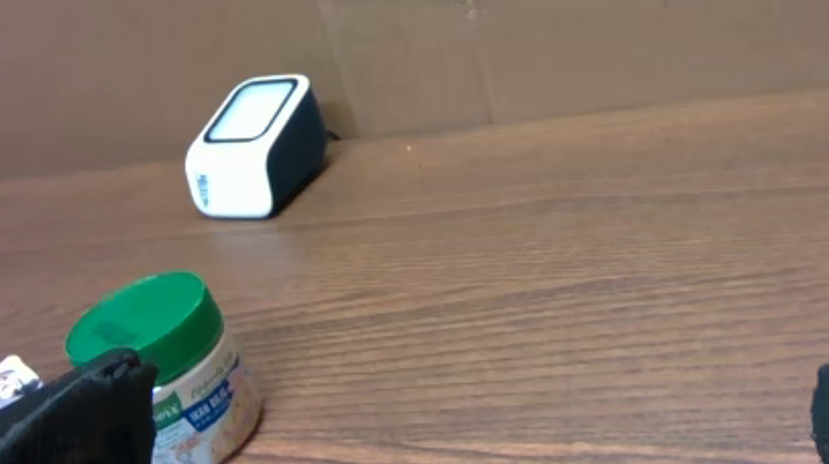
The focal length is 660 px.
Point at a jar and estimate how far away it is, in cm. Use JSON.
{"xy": [159, 318], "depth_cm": 31.3}
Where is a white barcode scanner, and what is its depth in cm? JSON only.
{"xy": [253, 159], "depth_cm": 55.2}
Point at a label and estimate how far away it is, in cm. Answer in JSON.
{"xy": [204, 403], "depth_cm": 31.8}
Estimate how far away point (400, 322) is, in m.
0.41
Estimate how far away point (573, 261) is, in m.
0.43
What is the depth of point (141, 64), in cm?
72.3
